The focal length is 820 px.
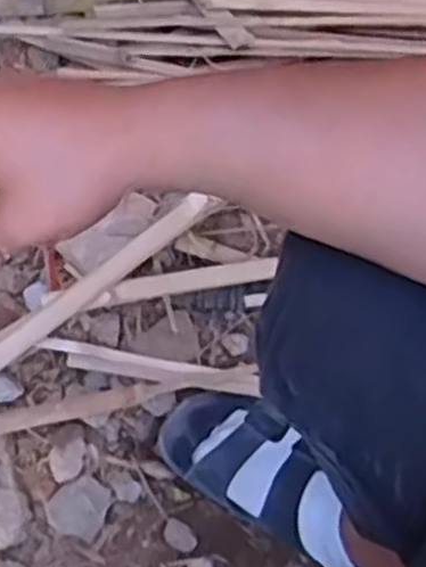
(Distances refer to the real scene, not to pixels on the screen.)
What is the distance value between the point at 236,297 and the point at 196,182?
453mm

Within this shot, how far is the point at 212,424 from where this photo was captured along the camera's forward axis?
30.68 inches

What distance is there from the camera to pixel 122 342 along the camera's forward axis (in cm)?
81.5

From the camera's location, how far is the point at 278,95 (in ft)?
1.231

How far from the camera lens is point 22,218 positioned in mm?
390

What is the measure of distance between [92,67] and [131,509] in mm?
449

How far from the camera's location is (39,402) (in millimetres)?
778

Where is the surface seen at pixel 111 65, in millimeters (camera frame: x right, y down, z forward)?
(-107, -229, 848)

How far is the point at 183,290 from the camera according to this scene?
2.604ft

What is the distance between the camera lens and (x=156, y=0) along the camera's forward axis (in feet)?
2.883

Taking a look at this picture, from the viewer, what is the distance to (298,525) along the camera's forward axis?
2.348 ft

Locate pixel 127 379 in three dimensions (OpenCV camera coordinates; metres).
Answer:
(-0.085, 0.093, 0.800)

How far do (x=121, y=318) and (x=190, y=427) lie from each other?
130 mm

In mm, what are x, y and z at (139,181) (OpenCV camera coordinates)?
(-35, -48, 383)

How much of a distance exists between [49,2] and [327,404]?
0.661m

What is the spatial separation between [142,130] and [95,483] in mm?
467

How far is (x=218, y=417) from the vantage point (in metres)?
0.780

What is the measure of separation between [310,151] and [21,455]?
493 mm
